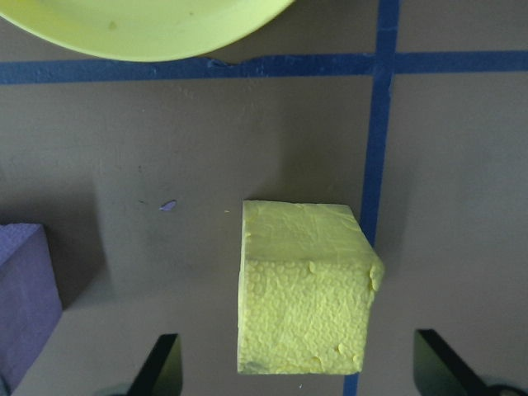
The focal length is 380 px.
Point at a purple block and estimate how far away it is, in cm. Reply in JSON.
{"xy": [24, 304], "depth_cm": 18.5}
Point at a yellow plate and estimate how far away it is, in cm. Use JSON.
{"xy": [148, 24], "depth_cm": 16.2}
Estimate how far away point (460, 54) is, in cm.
18.3
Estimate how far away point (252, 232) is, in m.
0.174
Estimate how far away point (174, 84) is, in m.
0.180
